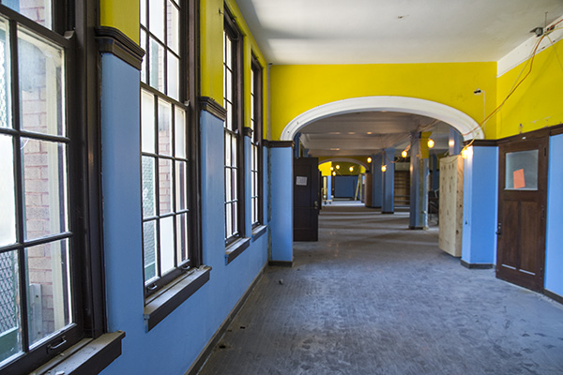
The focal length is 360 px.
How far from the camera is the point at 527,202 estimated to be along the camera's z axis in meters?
5.01

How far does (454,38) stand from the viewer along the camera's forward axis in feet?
16.5

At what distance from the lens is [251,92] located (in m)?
5.23

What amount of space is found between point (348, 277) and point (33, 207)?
494cm

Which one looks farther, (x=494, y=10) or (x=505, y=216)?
(x=505, y=216)

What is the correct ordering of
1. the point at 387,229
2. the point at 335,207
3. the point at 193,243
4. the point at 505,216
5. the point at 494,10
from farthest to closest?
the point at 335,207 > the point at 387,229 > the point at 505,216 > the point at 494,10 > the point at 193,243

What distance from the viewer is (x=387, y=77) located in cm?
610

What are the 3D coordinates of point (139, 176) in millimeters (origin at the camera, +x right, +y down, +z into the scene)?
(-755, -57, 1914)

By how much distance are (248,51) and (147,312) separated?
372cm

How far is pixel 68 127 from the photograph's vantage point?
1.53 m

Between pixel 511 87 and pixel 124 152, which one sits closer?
pixel 124 152

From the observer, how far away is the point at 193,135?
284cm

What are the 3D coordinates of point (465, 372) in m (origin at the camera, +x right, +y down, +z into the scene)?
(1.44, 1.45, 2.82)

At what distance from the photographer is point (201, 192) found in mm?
2926

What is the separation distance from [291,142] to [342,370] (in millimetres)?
4056

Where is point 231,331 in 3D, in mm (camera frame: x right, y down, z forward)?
(-500, 1434, 3590)

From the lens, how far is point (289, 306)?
4.38 m

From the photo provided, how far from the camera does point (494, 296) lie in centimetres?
475

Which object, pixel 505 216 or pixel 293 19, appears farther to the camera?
pixel 505 216

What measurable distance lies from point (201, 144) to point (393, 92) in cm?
426

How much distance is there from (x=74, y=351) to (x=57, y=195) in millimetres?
650

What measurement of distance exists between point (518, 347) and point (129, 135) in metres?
3.69

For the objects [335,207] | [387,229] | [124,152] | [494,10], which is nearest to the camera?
[124,152]
